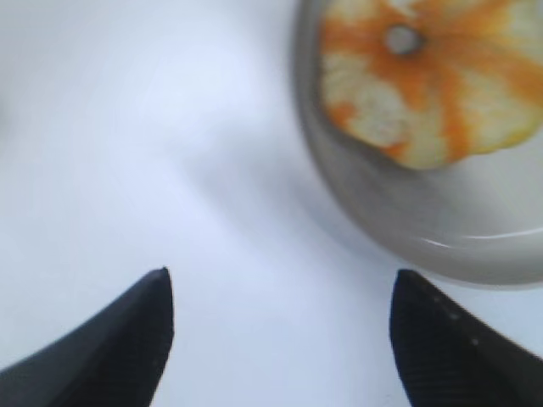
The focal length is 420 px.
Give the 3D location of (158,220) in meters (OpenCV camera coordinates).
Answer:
(-0.068, 0.017, 0.244)

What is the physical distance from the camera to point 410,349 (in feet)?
0.34

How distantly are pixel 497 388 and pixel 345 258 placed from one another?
18.3cm

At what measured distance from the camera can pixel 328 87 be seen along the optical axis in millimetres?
209

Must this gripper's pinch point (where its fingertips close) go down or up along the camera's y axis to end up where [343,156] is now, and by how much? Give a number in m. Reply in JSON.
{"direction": "up", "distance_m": 0.052}

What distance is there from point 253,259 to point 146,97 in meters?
0.11

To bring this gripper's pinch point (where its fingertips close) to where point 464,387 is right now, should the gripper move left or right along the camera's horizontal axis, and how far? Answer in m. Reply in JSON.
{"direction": "right", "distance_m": 0.033}

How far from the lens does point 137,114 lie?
0.23m

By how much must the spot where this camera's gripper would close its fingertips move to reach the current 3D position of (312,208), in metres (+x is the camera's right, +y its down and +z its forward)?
(0.020, -0.023, 0.121)

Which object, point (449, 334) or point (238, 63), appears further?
point (238, 63)

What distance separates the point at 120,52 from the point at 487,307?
0.860 feet

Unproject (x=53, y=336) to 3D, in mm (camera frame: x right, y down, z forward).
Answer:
(-137, 89, 260)

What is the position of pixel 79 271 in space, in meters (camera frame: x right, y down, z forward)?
(-0.117, 0.048, 0.253)

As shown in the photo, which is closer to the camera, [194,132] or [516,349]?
[516,349]

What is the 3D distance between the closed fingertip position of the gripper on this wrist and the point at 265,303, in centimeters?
14.2

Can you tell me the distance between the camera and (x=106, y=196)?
0.24m

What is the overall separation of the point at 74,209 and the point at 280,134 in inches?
5.01

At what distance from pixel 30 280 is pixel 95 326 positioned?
203 mm

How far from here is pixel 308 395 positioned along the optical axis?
0.27 m

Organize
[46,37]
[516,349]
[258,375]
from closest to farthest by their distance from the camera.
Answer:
1. [516,349]
2. [46,37]
3. [258,375]

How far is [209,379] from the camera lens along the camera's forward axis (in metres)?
0.27

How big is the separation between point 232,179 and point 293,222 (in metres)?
0.04

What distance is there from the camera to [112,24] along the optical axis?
21.6cm

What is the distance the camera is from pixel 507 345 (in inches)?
3.14

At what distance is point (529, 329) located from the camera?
0.27 m

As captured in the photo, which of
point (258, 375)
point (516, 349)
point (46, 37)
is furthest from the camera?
point (258, 375)

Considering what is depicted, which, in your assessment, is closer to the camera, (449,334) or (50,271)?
(449,334)
